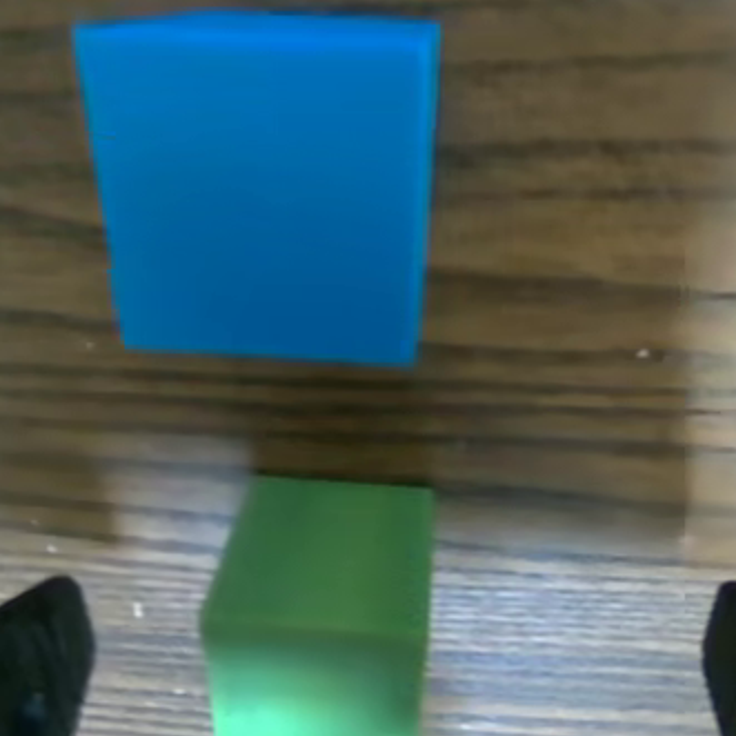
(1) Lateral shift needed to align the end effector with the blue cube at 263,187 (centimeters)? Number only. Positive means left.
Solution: +1.1
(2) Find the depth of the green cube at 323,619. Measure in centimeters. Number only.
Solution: 8.3
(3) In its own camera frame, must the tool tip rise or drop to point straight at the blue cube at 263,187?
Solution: up
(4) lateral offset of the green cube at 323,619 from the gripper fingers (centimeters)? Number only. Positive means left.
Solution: +0.9
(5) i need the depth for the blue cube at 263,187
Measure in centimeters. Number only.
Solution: 5.9
